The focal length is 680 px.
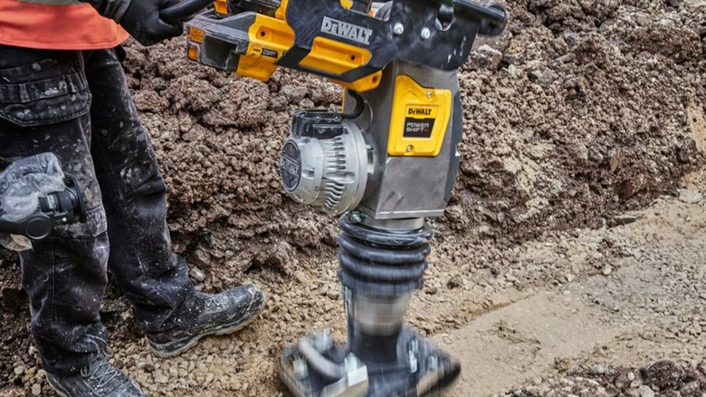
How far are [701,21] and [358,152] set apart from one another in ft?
12.0

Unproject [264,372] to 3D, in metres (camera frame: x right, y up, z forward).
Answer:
(-0.30, -0.59, 2.30)

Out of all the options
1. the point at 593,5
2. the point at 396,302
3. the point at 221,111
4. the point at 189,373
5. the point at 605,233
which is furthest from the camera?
the point at 593,5

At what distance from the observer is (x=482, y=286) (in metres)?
2.95

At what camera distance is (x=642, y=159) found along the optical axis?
376 cm

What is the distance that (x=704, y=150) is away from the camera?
13.5ft

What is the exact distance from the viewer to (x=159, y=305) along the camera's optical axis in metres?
2.21

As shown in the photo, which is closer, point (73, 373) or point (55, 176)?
point (55, 176)

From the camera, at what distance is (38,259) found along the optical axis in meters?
1.81

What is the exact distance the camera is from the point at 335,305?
8.71 ft

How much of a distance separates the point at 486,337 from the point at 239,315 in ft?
3.18

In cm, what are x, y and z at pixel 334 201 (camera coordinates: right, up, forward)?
(-4, -1, 153)

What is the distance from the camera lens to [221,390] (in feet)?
7.32

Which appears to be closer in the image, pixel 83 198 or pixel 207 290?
pixel 83 198

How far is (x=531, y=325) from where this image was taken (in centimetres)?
272

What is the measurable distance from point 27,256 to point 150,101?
3.39ft

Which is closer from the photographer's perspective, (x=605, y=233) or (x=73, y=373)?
(x=73, y=373)

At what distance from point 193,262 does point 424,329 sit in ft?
3.05

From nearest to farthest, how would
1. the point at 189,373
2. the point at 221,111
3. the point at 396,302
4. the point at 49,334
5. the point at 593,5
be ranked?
the point at 396,302 < the point at 49,334 < the point at 189,373 < the point at 221,111 < the point at 593,5

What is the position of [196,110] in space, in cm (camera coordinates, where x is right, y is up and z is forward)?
(-63, 36, 274)

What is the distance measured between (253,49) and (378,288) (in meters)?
0.58

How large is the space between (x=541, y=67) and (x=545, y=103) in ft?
0.74

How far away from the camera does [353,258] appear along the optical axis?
156 centimetres
